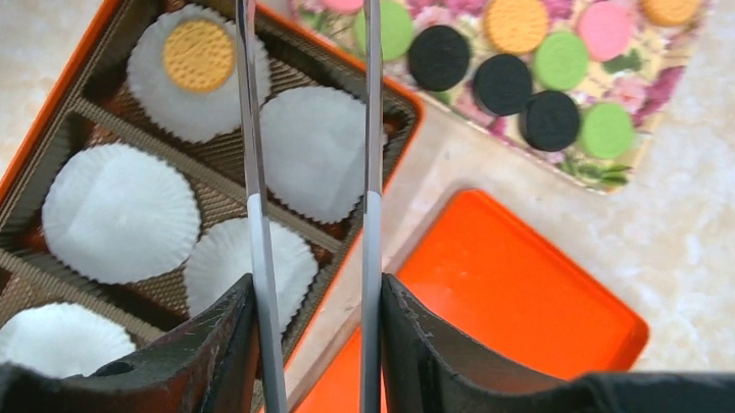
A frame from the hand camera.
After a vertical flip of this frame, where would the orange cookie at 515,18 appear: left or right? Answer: Right.
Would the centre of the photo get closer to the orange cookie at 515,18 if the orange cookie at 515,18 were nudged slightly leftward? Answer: Yes.
